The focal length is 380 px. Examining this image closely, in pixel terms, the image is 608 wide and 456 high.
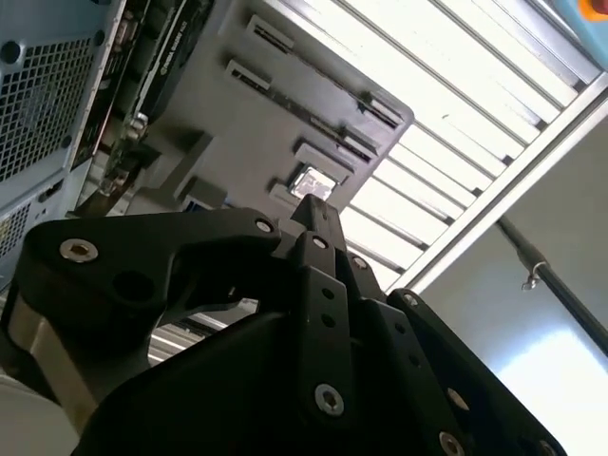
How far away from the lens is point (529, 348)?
1.349 meters

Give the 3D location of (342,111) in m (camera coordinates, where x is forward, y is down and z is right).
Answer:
(0.327, -0.101, 0.034)

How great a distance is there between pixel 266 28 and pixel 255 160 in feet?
0.376

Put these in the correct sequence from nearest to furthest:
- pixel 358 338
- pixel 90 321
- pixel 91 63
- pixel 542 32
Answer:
pixel 90 321 < pixel 358 338 < pixel 91 63 < pixel 542 32

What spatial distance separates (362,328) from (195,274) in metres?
0.044

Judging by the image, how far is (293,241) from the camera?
0.393 ft

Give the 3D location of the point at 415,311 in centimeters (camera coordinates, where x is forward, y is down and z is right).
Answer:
(10.8, 2.4, 3.2)

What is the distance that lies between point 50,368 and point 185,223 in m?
0.041

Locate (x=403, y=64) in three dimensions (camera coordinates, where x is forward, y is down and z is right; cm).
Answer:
(31.4, -13.7, 8.4)

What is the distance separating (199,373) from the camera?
0.065m

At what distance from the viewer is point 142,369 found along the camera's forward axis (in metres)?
0.069

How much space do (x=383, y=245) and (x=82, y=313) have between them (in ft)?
1.214

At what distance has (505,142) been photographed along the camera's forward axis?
35.0cm

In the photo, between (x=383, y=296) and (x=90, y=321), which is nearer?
(x=90, y=321)

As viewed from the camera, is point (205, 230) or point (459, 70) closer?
point (205, 230)

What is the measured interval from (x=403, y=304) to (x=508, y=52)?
0.970 ft

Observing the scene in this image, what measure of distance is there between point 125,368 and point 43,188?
27.5 cm

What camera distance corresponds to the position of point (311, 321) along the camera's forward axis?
3.08 inches

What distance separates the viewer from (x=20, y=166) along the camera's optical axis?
232 millimetres

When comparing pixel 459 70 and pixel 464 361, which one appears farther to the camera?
pixel 459 70

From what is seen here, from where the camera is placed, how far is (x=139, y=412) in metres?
0.054

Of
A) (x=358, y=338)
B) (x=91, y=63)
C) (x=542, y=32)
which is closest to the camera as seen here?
(x=358, y=338)

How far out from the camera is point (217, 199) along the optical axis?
0.352 meters
